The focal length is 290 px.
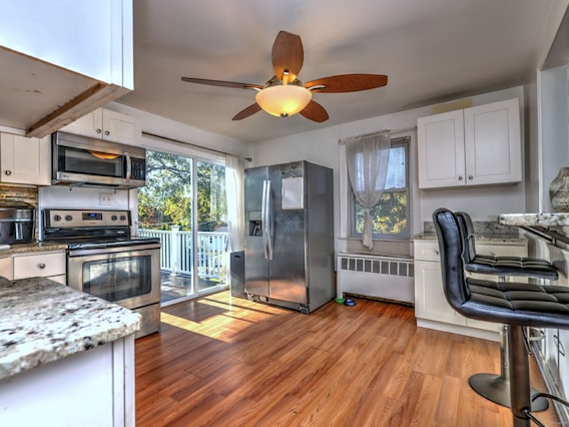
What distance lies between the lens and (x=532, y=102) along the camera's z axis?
2.57 m

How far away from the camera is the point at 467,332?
264 centimetres

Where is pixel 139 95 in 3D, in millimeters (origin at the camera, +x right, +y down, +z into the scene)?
(-1449, -1175, 2890)

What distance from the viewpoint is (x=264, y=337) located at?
8.60 ft

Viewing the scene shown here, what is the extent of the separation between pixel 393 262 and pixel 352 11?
8.60ft

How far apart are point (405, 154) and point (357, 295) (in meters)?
1.83

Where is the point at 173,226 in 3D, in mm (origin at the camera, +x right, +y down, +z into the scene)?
(-1419, 161, 3709)

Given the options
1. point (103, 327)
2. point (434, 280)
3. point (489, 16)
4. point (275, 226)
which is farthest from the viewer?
point (275, 226)

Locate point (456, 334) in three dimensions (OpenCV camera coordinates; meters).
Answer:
(1.55, 1.09, 2.67)

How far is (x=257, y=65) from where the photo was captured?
238cm

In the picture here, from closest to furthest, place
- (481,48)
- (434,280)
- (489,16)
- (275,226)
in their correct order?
(489,16), (481,48), (434,280), (275,226)

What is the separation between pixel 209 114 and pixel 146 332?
2.42 meters

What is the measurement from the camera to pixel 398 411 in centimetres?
166

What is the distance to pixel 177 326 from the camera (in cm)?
287

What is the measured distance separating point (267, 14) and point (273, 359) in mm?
2374

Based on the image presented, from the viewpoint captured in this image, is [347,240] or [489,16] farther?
[347,240]

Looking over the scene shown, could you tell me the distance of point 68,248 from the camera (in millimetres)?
2144

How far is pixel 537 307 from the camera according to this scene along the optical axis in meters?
0.93

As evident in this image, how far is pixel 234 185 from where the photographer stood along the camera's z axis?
4.26 meters

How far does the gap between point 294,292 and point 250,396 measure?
1619 millimetres

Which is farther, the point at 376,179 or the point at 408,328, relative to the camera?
the point at 376,179

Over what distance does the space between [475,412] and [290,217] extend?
2.28m
